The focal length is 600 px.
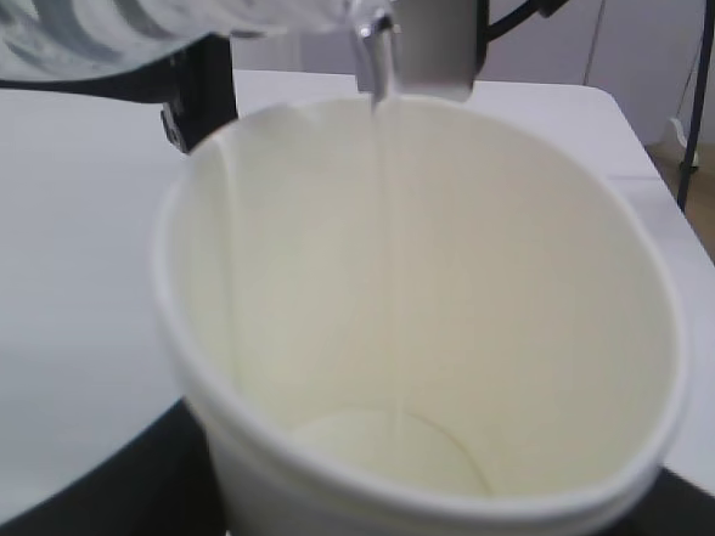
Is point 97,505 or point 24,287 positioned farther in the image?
point 24,287

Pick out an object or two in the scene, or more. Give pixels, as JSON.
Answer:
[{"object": "paper cup", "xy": [426, 350]}]

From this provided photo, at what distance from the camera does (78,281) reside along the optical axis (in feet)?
0.98

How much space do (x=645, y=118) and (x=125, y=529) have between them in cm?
173.1

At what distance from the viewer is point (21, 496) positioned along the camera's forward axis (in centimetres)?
20.4

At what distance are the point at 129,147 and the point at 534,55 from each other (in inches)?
49.03

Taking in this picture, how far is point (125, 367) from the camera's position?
0.25 metres

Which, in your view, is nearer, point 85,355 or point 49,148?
point 85,355

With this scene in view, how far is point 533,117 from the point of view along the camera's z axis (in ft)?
1.50

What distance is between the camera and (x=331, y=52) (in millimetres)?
1419

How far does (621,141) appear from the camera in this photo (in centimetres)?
42.2

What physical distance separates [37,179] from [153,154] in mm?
73

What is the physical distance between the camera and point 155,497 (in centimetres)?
7.1

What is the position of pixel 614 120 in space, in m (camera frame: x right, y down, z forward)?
(0.194, -0.111, 0.451)

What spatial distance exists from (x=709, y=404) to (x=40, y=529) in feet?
0.78

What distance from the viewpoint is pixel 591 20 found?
4.539 feet

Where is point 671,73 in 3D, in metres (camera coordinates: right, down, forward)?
(0.780, -0.483, 1.480)

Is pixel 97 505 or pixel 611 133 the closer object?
pixel 97 505
